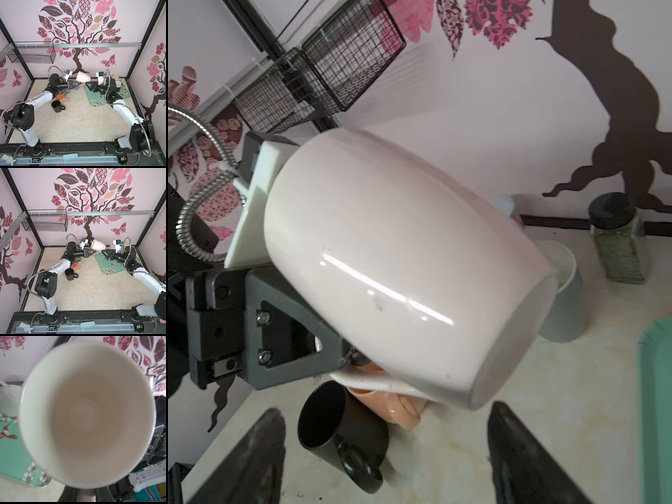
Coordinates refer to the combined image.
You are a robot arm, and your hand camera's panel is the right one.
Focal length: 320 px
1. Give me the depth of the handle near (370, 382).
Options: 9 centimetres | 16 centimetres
16 centimetres
